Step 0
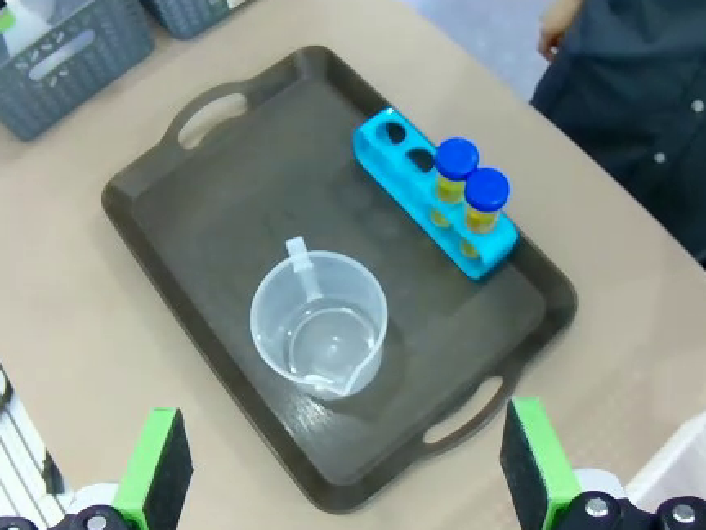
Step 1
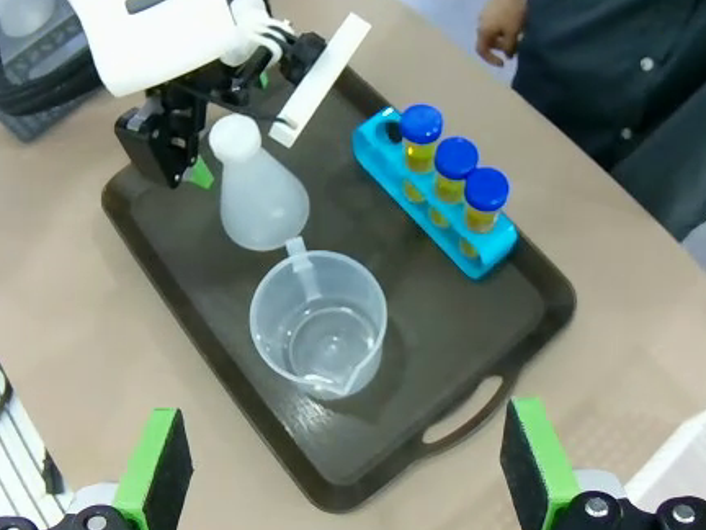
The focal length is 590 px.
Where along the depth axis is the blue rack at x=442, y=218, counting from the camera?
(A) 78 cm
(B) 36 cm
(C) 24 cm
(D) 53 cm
D
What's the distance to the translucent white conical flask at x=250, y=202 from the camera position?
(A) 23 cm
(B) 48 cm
B
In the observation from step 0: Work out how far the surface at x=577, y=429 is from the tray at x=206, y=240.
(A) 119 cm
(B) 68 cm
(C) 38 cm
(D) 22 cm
C
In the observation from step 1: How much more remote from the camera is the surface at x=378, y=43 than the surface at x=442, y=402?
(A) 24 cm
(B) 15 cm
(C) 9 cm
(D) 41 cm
B
